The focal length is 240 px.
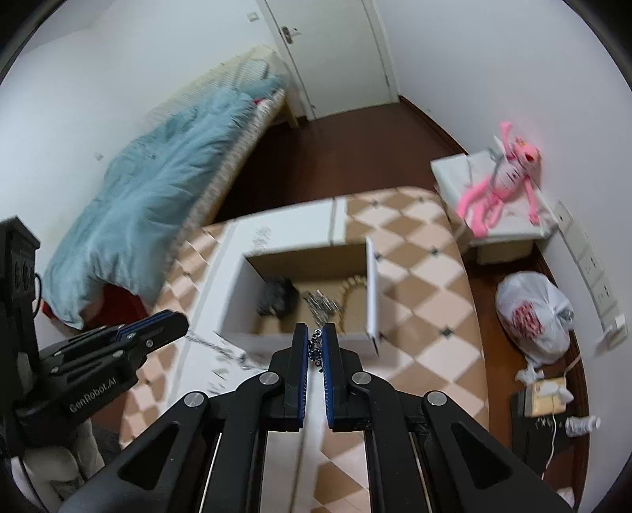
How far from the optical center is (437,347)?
0.24 m

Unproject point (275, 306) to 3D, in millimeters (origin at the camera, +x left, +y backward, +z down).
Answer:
(48, -300, 47)

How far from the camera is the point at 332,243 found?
0.29 m

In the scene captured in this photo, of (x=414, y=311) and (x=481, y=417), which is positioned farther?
(x=414, y=311)

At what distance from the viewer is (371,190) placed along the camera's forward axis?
1144mm

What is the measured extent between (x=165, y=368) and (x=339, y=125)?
209.2 cm

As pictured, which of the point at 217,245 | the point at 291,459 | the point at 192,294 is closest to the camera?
the point at 291,459

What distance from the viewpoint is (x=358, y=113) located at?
190.5cm

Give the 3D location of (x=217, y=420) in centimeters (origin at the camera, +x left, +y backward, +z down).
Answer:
(3.1, -6.3, 4.9)

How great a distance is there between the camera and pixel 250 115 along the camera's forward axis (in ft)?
3.61

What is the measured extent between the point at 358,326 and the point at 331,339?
0.633 ft

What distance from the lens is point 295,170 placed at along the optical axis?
1507mm

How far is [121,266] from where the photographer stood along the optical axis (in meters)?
0.43

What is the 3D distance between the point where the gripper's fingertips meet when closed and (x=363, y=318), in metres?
0.17

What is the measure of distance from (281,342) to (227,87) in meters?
1.82

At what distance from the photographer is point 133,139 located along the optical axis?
1.91 meters

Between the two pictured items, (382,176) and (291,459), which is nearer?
(291,459)

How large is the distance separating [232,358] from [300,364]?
0.27 meters

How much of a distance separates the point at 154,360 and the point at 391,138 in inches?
67.59

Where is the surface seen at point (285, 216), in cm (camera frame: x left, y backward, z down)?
(5.6, -47.1, -10.3)

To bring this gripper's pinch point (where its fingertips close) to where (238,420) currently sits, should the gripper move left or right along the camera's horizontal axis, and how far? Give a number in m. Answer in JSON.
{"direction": "left", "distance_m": 0.023}

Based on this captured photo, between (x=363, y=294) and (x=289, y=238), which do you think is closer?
(x=363, y=294)

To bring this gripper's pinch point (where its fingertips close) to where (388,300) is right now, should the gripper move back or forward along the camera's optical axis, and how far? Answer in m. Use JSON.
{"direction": "forward", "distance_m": 0.167}

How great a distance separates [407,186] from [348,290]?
97.5 cm

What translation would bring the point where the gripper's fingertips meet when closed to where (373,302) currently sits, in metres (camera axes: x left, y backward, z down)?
(-0.056, -0.095, -0.004)

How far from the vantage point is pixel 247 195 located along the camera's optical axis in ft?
4.93

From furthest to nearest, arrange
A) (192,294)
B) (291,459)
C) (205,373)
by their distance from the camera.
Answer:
(192,294), (205,373), (291,459)
